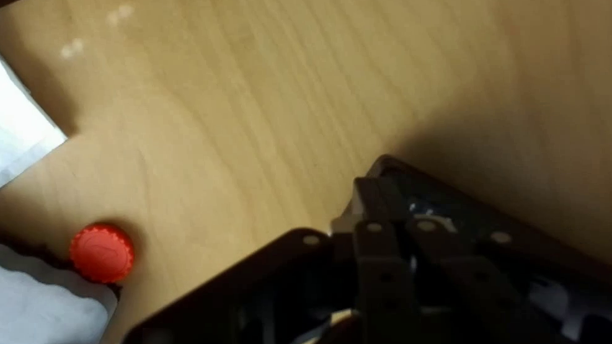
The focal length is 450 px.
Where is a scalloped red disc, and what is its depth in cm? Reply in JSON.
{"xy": [101, 252], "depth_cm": 22.7}
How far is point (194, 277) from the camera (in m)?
0.234
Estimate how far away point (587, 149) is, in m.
0.199
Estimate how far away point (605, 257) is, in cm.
21.4
